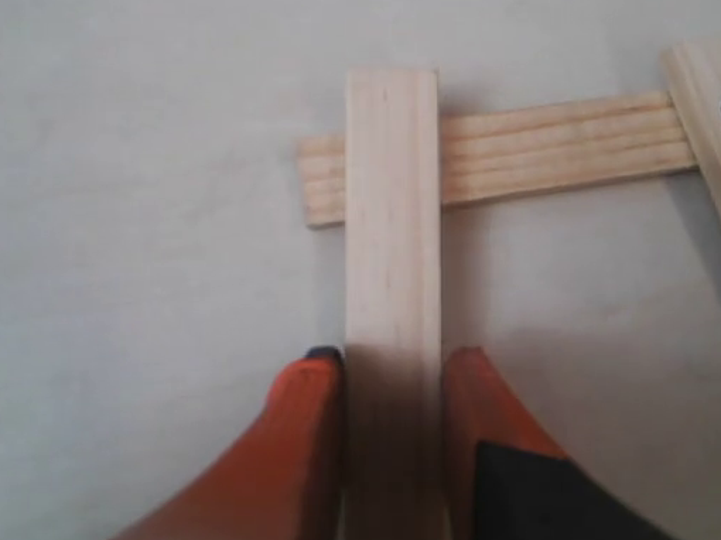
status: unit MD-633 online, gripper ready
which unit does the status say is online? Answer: unit MD-633
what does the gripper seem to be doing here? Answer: picking up or placing a wooden block
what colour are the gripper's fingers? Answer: they're reddish orange with some black parts.
How far is the wooden stick at (392, 231) from the spot at (156, 462) (meters)? Reply in plain English. Answer: distance from the wooden stick at (392, 231) to the spot at (156, 462) is roughly 0.058 m
The wooden stick at (392, 231) — depth (meters)? Reply in plain English. Answer: The estimated depth of the wooden stick at (392, 231) from the camera is 0.123 m.
How far does the spot at (503, 84) lie from the point of view of this shot (meters)? Reply in plain English. Answer: In this image, the depth of the spot at (503, 84) is roughly 0.151 m.
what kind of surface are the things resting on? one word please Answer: tabletop
